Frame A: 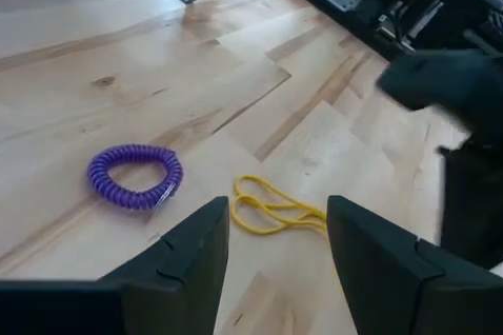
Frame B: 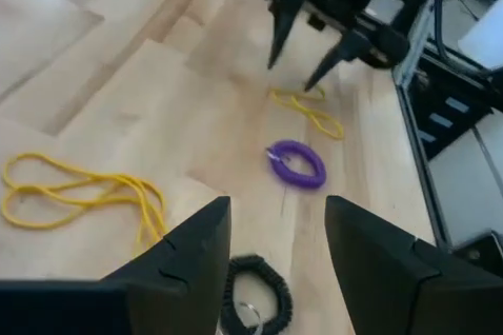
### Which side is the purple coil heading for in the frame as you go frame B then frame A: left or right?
left

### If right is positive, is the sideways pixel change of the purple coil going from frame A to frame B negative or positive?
positive

